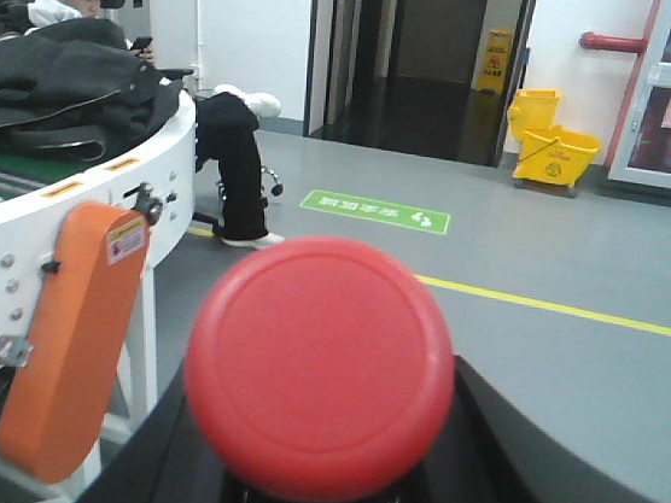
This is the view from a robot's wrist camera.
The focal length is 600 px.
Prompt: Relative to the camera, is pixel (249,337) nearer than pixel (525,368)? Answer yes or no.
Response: Yes.

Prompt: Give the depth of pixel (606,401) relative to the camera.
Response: 1.92 meters.

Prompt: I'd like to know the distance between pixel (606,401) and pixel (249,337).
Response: 2.08 meters.

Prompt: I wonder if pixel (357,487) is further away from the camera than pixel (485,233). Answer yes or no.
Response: No.

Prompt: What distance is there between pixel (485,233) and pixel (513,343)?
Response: 0.96 meters.

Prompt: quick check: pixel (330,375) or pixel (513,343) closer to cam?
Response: Pixel (330,375).

